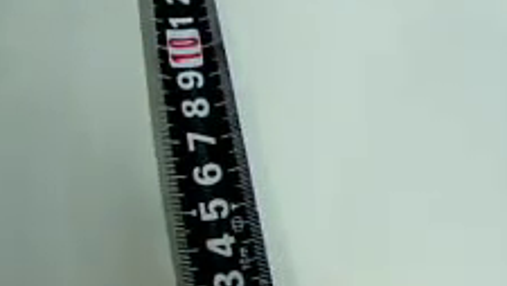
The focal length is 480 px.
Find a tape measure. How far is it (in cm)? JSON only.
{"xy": [219, 255], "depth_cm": 12.2}
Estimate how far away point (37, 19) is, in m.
0.163
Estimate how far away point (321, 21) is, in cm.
15.6
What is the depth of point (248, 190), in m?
0.130
